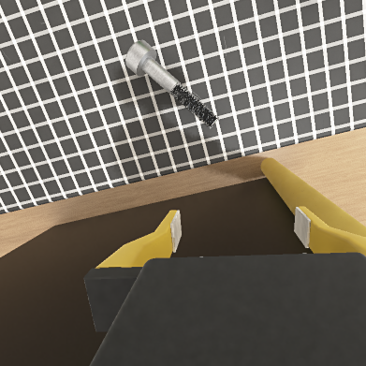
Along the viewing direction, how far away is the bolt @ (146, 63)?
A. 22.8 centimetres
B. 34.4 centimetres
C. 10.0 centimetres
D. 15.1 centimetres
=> A
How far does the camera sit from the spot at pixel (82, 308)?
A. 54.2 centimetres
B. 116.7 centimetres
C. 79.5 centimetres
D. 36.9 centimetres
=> A
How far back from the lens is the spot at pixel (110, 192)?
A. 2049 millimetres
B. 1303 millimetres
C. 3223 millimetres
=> B
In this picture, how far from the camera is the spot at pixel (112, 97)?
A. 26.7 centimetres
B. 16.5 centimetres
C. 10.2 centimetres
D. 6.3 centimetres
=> A
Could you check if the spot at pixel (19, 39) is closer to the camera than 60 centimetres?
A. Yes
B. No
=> A
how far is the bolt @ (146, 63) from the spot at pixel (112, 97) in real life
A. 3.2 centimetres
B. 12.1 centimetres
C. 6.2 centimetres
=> C
